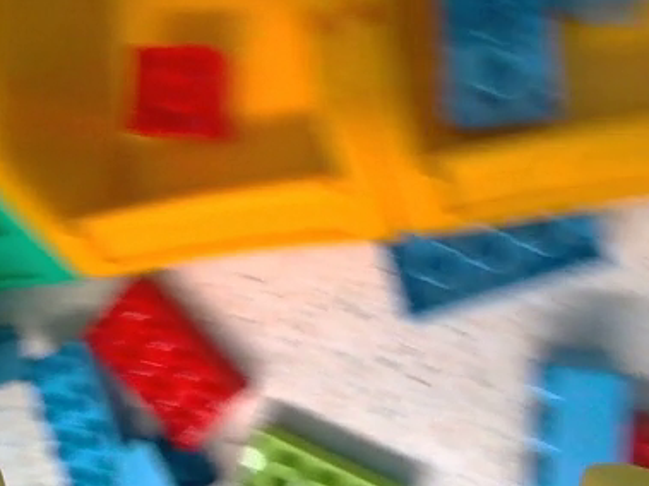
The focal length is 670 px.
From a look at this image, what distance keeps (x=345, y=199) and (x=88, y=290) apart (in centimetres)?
13.9

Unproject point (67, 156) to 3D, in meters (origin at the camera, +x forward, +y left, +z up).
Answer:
(0.229, 0.090, 0.030)

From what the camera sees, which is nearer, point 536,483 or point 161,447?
point 536,483

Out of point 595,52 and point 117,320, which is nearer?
point 595,52

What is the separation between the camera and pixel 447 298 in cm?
21.5

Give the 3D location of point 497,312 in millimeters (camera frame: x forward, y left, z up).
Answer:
(234, -59, -24)

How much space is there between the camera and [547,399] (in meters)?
0.20

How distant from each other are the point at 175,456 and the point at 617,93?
19.9 cm

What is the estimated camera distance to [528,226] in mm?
208

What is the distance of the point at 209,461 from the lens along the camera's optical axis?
0.27 metres

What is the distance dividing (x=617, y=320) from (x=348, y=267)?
0.09m

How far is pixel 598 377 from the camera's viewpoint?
197mm

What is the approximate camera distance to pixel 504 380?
0.770 feet

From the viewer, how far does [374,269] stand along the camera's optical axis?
24.6 cm

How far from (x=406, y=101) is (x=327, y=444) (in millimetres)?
139

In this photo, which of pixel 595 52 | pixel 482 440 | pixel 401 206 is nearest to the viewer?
pixel 401 206

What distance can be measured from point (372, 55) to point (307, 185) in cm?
5.4

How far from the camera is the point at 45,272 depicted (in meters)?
0.25

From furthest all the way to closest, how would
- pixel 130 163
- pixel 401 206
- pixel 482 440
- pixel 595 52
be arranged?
pixel 130 163 → pixel 482 440 → pixel 595 52 → pixel 401 206

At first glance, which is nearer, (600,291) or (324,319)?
(600,291)

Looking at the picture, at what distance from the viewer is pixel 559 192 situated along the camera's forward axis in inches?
7.51

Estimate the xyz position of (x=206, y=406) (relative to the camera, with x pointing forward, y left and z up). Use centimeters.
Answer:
(24.8, 4.4, -6.1)

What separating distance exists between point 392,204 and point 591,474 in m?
0.12
